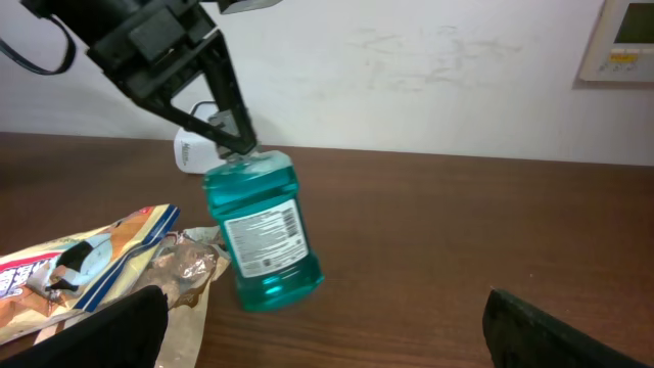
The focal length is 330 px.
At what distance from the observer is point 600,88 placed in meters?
0.529

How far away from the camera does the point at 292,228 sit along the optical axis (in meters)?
0.256

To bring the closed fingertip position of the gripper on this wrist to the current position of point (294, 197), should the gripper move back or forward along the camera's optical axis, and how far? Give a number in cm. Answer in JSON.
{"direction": "forward", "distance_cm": 15.9}

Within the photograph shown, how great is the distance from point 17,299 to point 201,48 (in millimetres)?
223

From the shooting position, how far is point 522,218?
0.435m

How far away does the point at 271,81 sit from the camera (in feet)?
1.948

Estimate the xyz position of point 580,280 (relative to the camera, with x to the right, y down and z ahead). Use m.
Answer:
(0.262, 0.100, 0.335)

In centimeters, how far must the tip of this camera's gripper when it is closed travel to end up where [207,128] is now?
15.9

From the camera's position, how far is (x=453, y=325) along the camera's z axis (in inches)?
11.36

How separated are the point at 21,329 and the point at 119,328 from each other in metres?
0.236

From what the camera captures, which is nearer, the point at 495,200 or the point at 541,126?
the point at 495,200

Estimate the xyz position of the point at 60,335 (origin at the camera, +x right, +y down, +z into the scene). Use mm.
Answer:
(-52, 30, 64)

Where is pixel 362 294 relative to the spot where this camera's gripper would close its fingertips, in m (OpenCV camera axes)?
(0.037, 0.073, 0.224)

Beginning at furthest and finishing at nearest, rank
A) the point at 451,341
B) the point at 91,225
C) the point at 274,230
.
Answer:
the point at 91,225, the point at 451,341, the point at 274,230

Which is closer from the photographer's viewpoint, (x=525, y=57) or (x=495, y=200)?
(x=495, y=200)

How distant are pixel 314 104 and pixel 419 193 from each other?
9.94 inches

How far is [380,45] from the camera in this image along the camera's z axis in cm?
54.1

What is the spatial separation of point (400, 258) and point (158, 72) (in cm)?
29.1

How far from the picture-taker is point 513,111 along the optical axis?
56.5 centimetres

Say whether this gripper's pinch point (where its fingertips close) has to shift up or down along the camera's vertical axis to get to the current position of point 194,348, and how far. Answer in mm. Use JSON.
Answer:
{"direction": "down", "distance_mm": 80}

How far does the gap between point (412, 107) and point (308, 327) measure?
1.406 feet

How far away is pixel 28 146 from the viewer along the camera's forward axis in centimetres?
64.2

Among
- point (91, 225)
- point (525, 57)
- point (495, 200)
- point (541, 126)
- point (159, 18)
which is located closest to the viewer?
point (159, 18)

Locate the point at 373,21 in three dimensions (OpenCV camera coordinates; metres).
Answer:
(0.079, -0.256, 0.525)

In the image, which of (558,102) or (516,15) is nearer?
(516,15)

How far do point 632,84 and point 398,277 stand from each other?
1.693ft

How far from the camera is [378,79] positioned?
56.8cm
